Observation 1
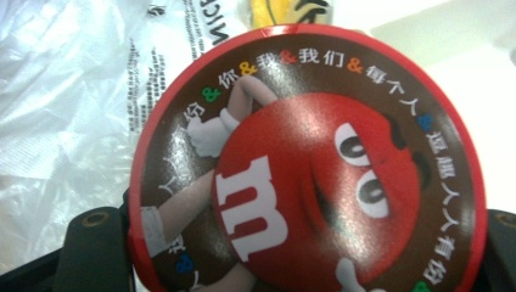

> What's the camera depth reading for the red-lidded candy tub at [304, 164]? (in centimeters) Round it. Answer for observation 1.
4 centimetres.
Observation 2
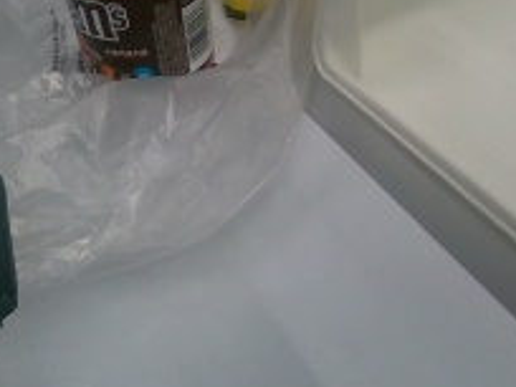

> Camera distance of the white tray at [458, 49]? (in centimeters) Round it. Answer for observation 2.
27 centimetres.
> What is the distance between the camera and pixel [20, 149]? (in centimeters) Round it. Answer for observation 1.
13 centimetres.
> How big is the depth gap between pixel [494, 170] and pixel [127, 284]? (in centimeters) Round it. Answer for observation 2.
3 centimetres.
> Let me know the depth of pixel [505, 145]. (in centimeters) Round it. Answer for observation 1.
19 centimetres.
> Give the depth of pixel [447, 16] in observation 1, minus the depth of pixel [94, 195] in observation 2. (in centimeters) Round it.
-5 centimetres.
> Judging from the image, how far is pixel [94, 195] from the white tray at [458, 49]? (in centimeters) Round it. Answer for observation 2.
19 centimetres.
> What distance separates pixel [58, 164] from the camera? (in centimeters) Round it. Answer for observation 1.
14 centimetres.
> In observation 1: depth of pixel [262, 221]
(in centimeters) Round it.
4 centimetres.
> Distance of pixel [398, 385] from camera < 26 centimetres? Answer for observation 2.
Yes.
